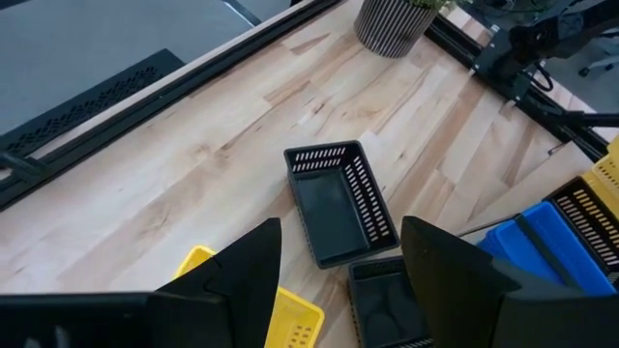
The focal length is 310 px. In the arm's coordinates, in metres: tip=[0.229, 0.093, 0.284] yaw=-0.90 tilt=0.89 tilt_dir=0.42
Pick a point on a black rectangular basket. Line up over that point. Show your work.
Black rectangular basket: at (351, 232)
Where the gripper would land: (246, 314)
Error right in the image ≈ 0.133 m
Error up in the image ≈ 0.109 m
Image right, in the arm's axes = (cos(yaw), sin(yaw)) = (cos(-0.90), sin(-0.90)) = (0.622, -0.783)
Image up, in the arm's axes = (-sin(yaw), cos(yaw)) = (0.783, 0.622)
Move = error right × image right + error up × image up = 0.133 × (0.622, -0.783) + 0.109 × (0.783, 0.622) = (0.168, -0.036) m
New position = tip + move = (0.229, 0.093) + (0.168, -0.036) = (0.397, 0.057) m
Length of the move = √(0.168² + (-0.036)²) = 0.172 m
Lined up before the move (within 0.02 m)? 0.172 ≥ 0.02, so no
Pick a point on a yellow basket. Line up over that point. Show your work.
Yellow basket: at (297, 318)
Where the gripper would land: (246, 314)
Error right in the image ≈ 0.057 m
Error up in the image ≈ -0.004 m
Image right, in the arm's axes = (cos(yaw), sin(yaw)) = (cos(-0.90), sin(-0.90)) = (0.622, -0.783)
Image up, in the arm's axes = (-sin(yaw), cos(yaw)) = (0.783, 0.622)
Move = error right × image right + error up × image up = 0.057 × (0.622, -0.783) + (-0.004) × (0.783, 0.622) = (0.032, -0.047) m
New position = tip + move = (0.229, 0.093) + (0.032, -0.047) = (0.261, 0.046) m
Length of the move = √(0.032² + (-0.047)²) = 0.057 m
Lined up before the move (within 0.02 m)? 0.057 ≥ 0.02, so no
